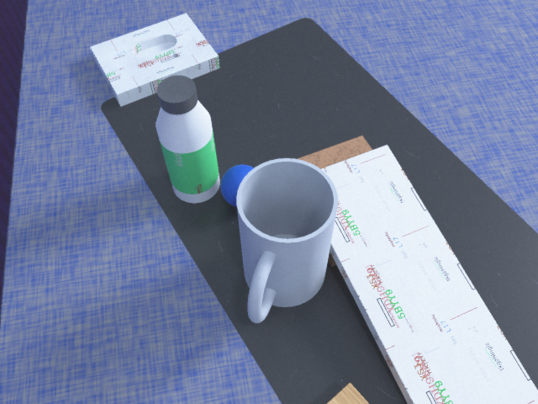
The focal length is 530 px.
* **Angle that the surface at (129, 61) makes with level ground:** 0 deg
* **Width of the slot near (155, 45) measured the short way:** 2.5 centimetres
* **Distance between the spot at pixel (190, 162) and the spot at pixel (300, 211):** 10.3 centimetres
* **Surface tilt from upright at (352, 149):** 90 deg
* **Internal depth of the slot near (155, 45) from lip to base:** 1.1 centimetres
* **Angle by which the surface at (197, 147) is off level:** 90 deg
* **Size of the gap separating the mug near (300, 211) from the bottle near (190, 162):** 6.7 centimetres
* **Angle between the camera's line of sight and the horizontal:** 57 deg
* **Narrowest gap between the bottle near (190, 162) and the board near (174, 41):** 11.0 centimetres
